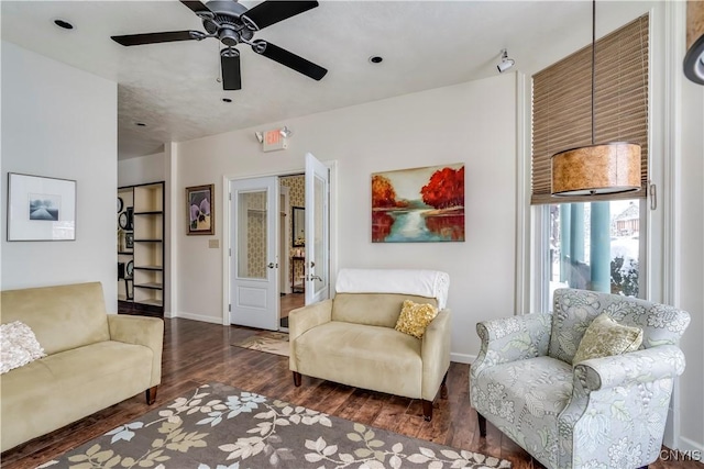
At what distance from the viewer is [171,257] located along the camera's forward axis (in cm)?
514

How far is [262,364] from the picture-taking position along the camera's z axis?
10.8ft

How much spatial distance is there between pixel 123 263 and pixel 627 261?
7.40 m

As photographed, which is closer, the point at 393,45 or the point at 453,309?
the point at 393,45

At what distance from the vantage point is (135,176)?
5.88 m

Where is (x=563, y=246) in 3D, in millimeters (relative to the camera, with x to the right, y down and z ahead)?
(1794, 103, 2773)

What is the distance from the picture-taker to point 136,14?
7.38ft

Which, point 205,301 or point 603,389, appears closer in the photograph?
point 603,389

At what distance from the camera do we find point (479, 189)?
323 centimetres

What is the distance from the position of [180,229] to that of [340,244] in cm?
285

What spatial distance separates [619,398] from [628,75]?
205 centimetres

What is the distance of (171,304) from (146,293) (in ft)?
4.20

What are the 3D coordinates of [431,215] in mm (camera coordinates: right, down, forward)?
(833, -195, 3420)

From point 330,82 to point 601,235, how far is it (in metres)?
2.71

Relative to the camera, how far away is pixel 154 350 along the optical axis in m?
2.51

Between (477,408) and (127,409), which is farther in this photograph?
(127,409)

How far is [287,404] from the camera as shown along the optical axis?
97.5 inches

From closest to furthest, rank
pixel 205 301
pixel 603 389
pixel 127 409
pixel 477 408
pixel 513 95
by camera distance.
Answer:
pixel 603 389 → pixel 477 408 → pixel 127 409 → pixel 513 95 → pixel 205 301

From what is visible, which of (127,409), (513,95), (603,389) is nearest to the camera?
(603,389)

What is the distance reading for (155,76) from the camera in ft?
10.2

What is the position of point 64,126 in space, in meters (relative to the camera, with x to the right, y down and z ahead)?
(-2.53, -0.95, 2.88)

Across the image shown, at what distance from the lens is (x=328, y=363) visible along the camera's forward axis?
8.42 ft

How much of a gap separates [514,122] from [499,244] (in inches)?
45.4
